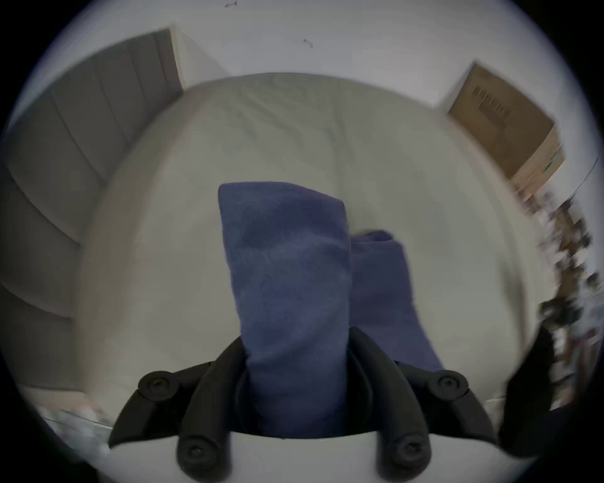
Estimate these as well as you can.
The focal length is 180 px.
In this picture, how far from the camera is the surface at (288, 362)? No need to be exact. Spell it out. Seven centimetres
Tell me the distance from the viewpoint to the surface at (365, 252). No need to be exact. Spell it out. Twenty-one centimetres
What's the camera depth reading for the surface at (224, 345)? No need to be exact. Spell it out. Sixteen centimetres
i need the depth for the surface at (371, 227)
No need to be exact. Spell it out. Twenty-three centimetres
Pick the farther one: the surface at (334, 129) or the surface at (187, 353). The surface at (334, 129)
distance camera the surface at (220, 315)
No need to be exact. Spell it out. Eighteen centimetres
